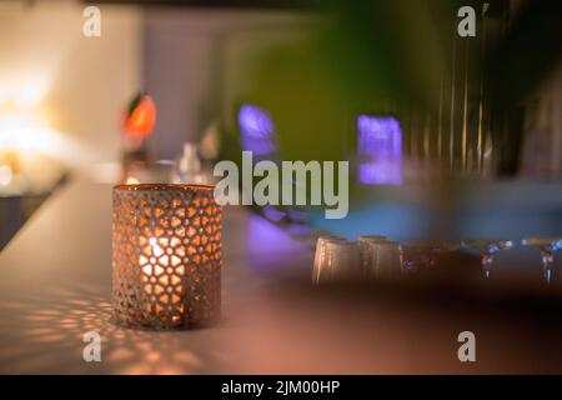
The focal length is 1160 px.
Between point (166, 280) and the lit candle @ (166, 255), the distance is 18 mm.
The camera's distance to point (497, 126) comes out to 636 mm.
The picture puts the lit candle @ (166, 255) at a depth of 791 mm.
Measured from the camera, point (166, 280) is 795 mm away.
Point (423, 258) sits 845 mm from the camera.
